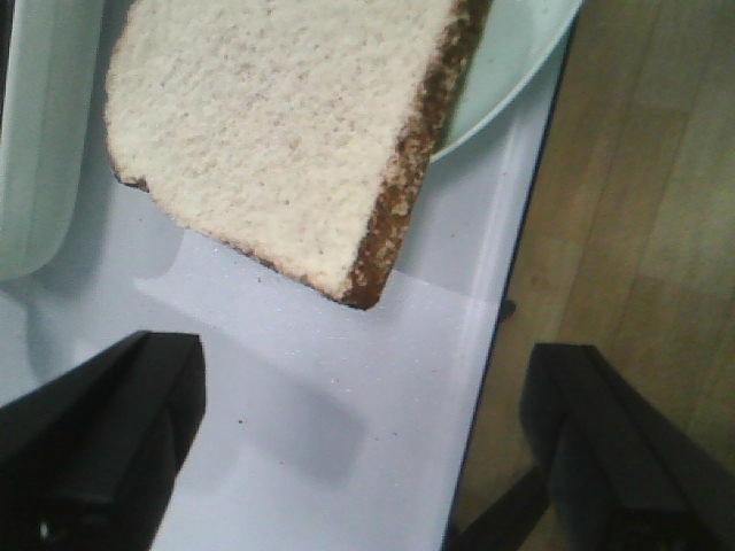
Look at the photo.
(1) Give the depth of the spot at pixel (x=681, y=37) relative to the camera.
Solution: Approx. 0.828 metres
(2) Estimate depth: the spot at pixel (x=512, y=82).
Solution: Approx. 0.168 metres
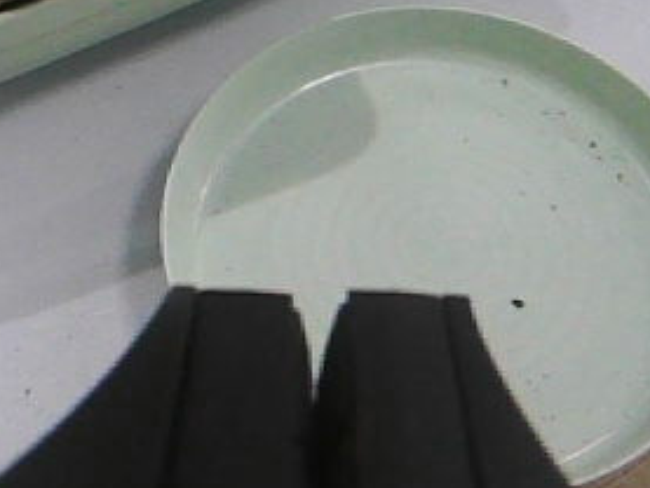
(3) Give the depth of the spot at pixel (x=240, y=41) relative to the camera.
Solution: Approx. 0.432 metres
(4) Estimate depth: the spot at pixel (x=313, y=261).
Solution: Approx. 0.378 metres
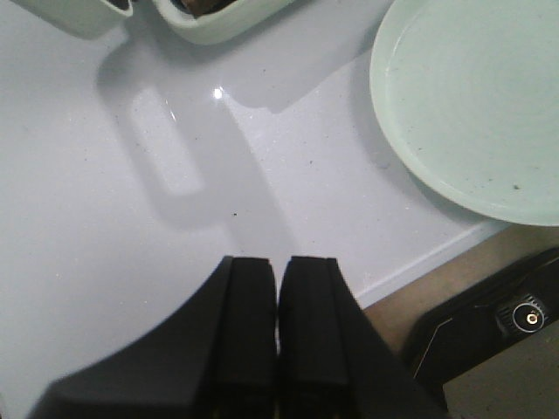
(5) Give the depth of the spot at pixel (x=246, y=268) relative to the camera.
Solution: Approx. 0.107 metres
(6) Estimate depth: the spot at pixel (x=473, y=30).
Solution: Approx. 0.275 metres
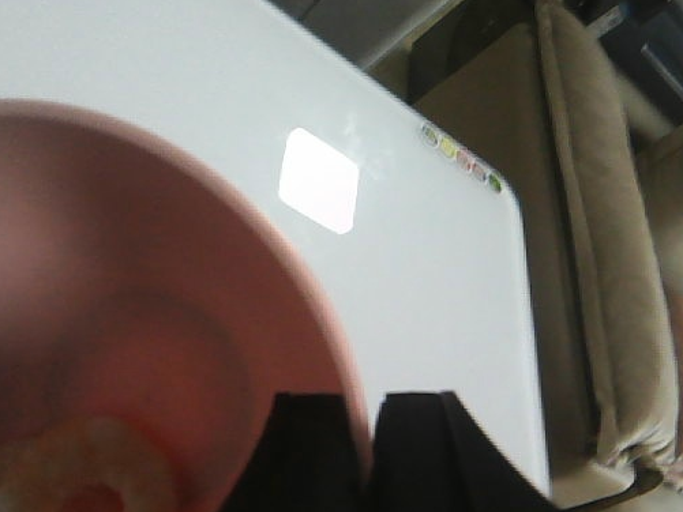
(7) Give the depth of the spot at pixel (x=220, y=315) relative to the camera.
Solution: Approx. 0.170 metres
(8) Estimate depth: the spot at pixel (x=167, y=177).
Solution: Approx. 0.150 metres
